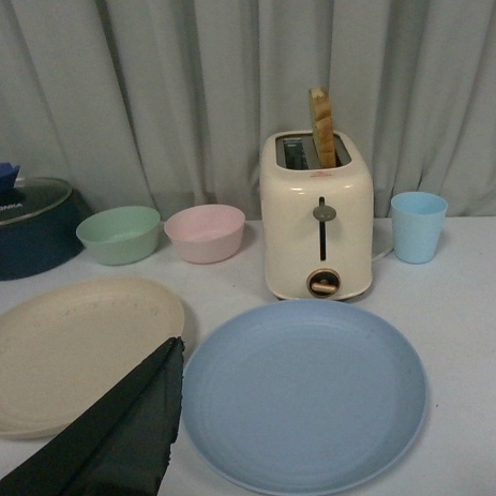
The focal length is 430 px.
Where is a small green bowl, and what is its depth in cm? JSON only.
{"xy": [125, 225], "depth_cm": 67.8}
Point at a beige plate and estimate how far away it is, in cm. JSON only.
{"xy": [44, 361], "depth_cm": 45.3}
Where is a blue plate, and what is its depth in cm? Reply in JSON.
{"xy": [303, 391], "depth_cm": 40.8}
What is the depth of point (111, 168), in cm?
66.5
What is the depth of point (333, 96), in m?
0.597
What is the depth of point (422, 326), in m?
0.492
